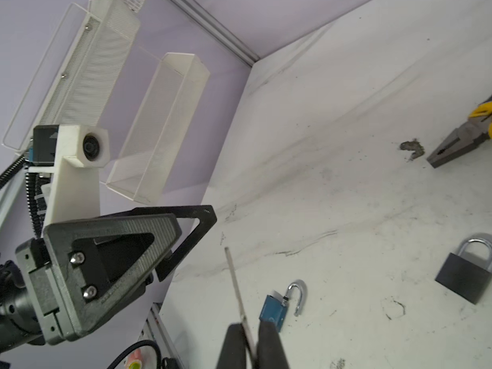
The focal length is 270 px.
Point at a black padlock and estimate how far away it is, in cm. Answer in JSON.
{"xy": [463, 277], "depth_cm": 22.9}
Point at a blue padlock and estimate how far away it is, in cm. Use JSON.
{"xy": [276, 304], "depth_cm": 37.9}
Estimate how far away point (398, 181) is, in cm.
31.7
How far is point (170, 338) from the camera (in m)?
0.60
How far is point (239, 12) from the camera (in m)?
0.69
